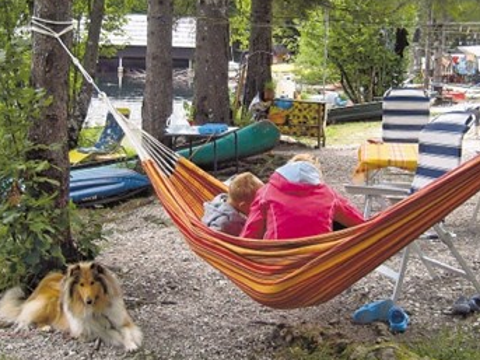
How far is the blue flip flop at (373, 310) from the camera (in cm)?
295.9
